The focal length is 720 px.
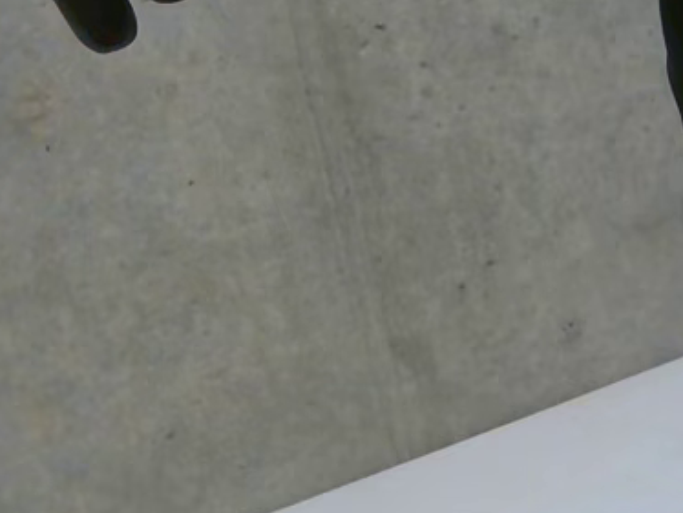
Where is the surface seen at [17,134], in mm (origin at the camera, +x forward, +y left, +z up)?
(619, 275, 105)

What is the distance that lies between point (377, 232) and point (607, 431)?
0.286 meters

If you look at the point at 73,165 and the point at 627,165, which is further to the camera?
the point at 627,165

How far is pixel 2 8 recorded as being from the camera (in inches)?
23.96

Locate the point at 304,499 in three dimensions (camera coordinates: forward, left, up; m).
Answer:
(0.702, 0.034, -0.230)

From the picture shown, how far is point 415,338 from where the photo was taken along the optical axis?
722 mm

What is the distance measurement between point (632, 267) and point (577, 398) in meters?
0.158

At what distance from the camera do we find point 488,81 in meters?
0.725

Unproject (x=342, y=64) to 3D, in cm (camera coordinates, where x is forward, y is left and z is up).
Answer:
(68.5, -0.1, 18.6)

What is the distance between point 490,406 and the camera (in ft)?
2.450

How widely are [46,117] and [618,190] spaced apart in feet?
1.902

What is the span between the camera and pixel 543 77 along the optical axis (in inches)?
29.13

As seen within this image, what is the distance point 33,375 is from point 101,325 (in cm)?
6.8

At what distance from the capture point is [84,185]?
2.084 feet

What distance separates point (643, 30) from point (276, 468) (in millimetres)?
607

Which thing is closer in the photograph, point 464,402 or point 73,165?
point 73,165

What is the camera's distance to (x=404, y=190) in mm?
709

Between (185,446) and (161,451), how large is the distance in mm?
21

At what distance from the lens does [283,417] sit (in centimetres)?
69.3

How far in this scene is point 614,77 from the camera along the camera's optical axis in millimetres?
762
